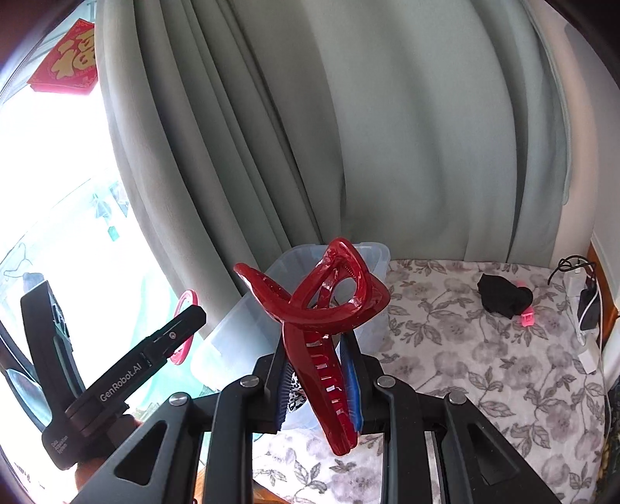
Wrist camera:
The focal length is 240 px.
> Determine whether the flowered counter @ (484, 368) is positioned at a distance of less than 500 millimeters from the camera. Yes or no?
yes
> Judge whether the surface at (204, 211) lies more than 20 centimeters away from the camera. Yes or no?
yes
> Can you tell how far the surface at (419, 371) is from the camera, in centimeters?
It's roughly 33.3 centimeters from the lens.
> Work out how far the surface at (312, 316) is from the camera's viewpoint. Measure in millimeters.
That's 109 millimeters.
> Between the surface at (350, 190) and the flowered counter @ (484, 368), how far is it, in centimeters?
I get 43.7 centimeters.
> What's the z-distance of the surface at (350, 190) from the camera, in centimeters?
That's 49.7 centimeters.
